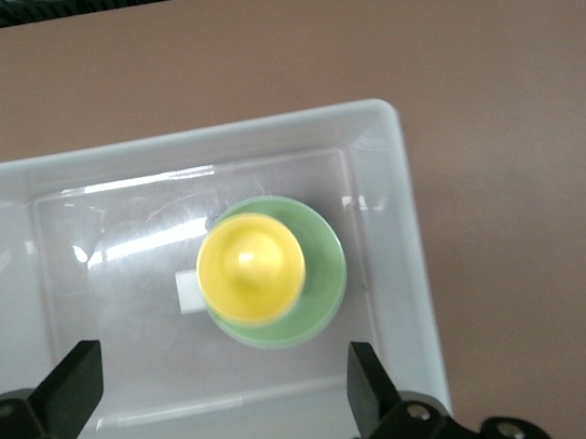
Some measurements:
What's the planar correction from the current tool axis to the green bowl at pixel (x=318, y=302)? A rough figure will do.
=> Right 6 cm, then down 3 cm.
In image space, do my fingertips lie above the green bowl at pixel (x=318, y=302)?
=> No.
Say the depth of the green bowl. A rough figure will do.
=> Approx. 34 cm.
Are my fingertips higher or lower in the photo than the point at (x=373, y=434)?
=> Higher.
